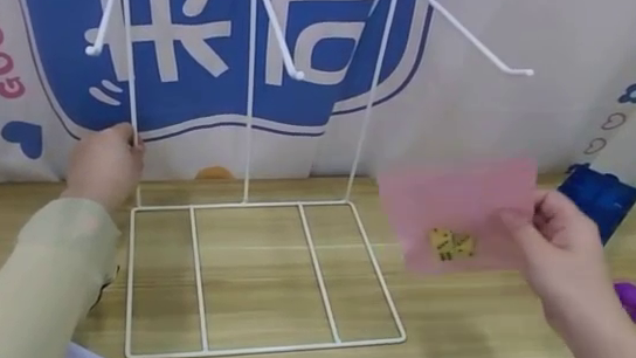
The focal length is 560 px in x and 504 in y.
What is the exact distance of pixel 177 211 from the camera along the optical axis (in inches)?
23.99

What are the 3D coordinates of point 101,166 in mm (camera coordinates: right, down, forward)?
(-187, -13, 472)

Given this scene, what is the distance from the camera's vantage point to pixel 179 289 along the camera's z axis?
52.7 centimetres

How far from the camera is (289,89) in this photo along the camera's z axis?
58.6 centimetres

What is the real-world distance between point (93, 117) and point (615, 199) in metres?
0.599

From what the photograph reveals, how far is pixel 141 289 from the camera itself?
1.698ft

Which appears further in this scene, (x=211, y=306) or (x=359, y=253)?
(x=359, y=253)

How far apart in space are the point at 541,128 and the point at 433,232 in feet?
0.902

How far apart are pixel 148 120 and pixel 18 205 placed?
177 millimetres

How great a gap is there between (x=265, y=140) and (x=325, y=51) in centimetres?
13.9

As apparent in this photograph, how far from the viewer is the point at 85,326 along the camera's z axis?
48.3 cm

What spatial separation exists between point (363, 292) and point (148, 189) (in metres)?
0.272

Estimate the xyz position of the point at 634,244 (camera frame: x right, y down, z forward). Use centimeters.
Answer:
(35.3, 8.4, 67.1)

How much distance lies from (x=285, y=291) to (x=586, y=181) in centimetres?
42.7

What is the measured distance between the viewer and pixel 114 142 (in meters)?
0.495

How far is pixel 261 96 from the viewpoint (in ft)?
1.918

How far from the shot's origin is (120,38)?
0.496m

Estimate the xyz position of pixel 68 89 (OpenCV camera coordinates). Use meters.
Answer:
(-0.240, -0.096, 0.529)

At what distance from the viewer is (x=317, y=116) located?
62.5 cm
